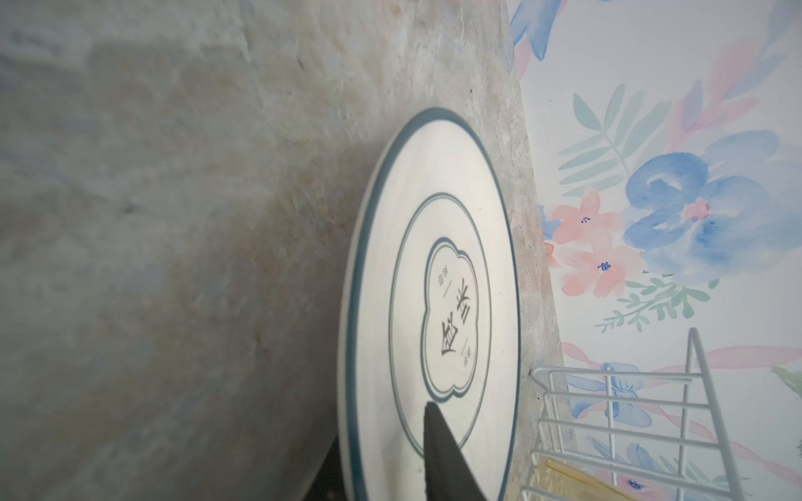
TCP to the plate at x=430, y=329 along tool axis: 1.4 in
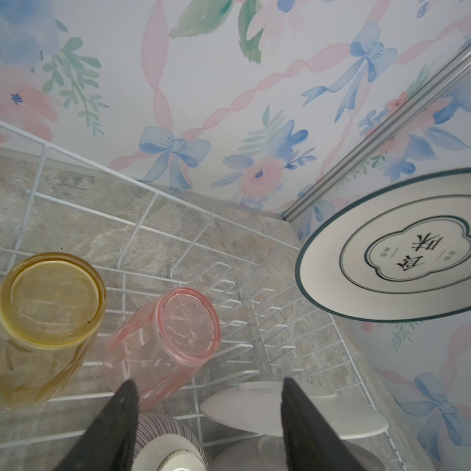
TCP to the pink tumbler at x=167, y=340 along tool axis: 3.5 in
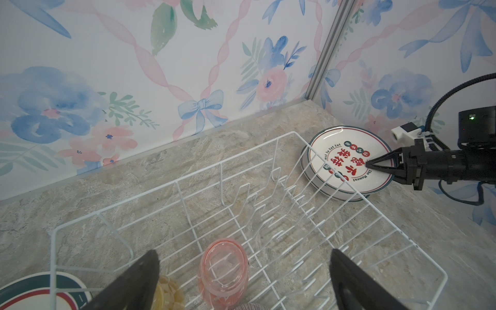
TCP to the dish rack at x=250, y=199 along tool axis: 10.7 in
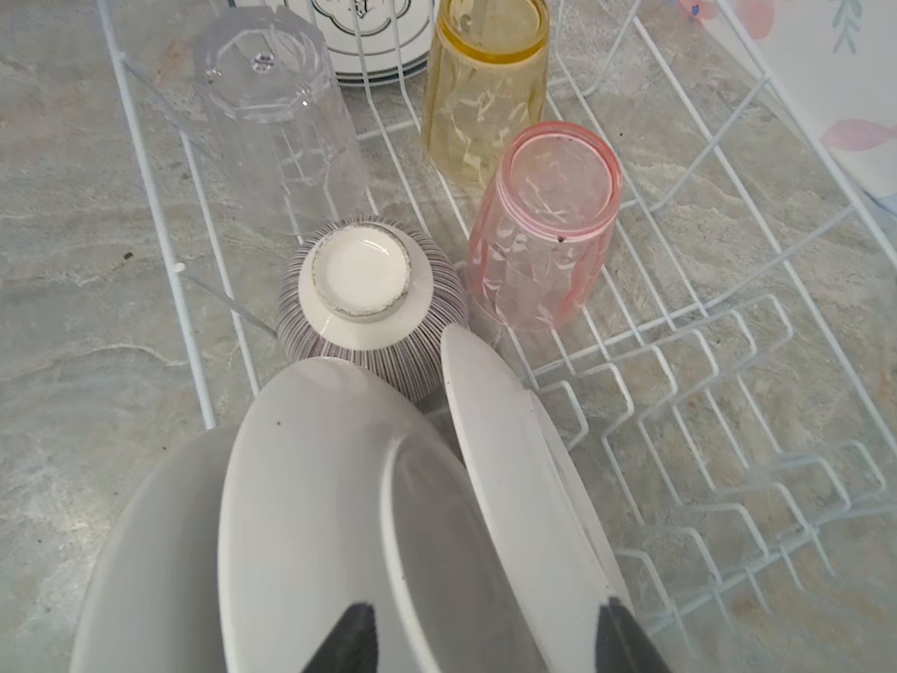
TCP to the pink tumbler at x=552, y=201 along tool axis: 7.4 in
